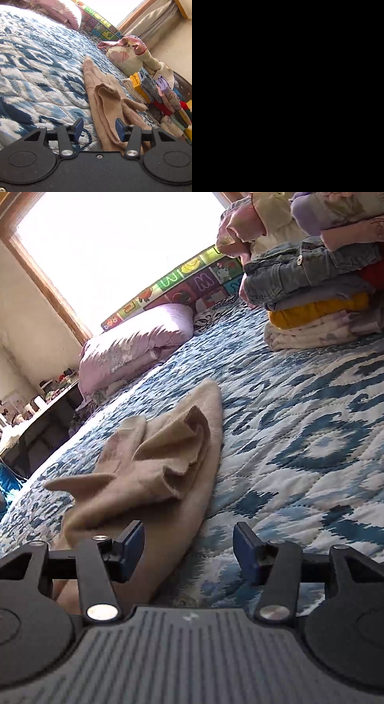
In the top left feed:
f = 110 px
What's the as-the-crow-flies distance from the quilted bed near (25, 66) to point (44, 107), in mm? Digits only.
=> 115
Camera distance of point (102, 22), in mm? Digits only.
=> 1511
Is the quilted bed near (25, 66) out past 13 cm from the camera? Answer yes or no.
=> Yes.
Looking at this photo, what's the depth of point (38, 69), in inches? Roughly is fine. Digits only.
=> 9
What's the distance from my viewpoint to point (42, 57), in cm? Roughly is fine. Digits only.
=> 28
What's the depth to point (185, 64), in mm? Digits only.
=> 1235
